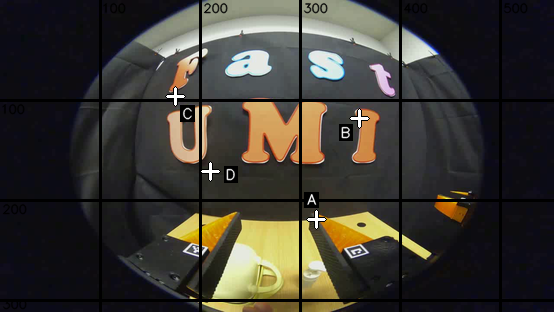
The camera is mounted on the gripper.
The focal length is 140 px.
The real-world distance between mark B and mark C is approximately 1.012 m.
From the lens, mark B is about 0.558 m away.
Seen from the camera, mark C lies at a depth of 0.565 m.
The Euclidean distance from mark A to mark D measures 0.644 m.
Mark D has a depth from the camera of 0.649 m.
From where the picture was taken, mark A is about 0.127 m away.
